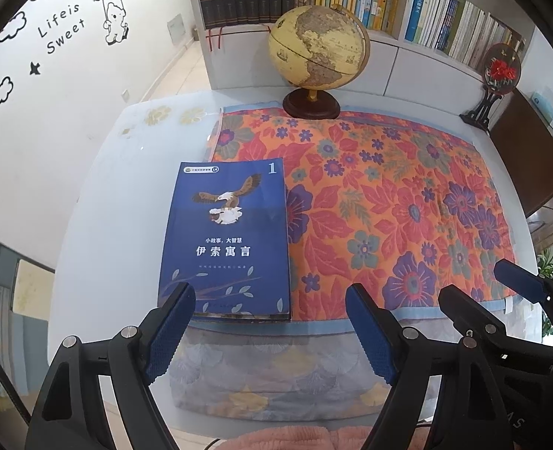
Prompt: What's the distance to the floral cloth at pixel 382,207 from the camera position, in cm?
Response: Depth: 38 cm.

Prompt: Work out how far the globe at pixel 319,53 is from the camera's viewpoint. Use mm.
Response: It's about 305 mm away.

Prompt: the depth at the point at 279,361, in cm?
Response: Approximately 28 cm.

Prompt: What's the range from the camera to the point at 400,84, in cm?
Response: I'd estimate 51 cm.

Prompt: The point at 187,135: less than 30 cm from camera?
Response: No

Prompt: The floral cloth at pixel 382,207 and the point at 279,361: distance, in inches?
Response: 12 in

